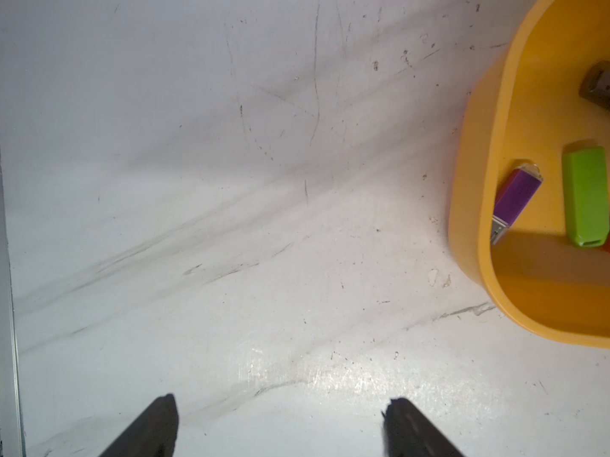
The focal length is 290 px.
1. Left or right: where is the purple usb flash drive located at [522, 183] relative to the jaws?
Right
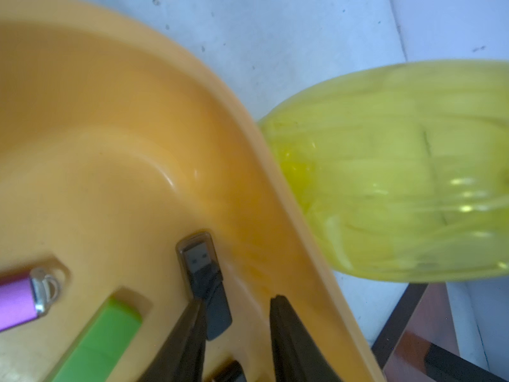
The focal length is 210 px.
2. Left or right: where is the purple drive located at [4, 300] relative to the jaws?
Left
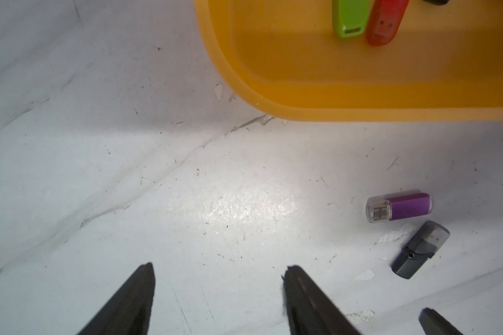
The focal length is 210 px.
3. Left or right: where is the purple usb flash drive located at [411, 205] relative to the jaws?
Right
